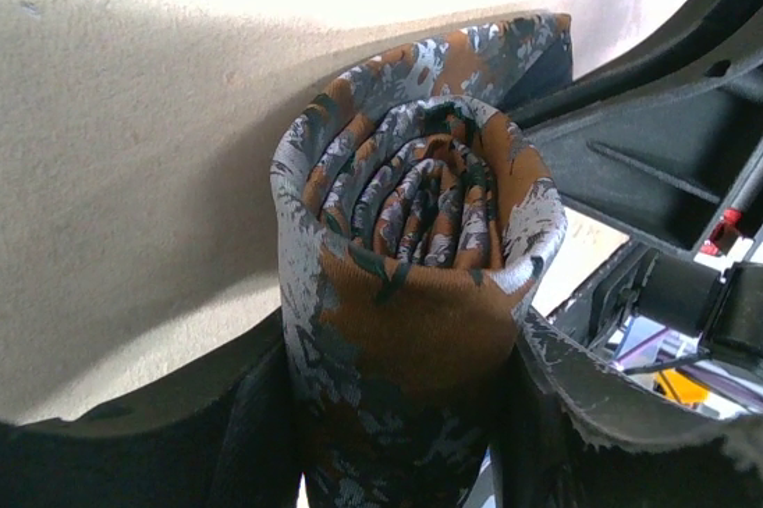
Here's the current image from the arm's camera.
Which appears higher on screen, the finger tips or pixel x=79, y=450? The finger tips are higher in the picture.
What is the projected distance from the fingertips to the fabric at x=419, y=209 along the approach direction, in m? Close to 0.010m.
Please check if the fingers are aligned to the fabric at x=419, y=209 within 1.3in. yes
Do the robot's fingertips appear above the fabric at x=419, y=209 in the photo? No.
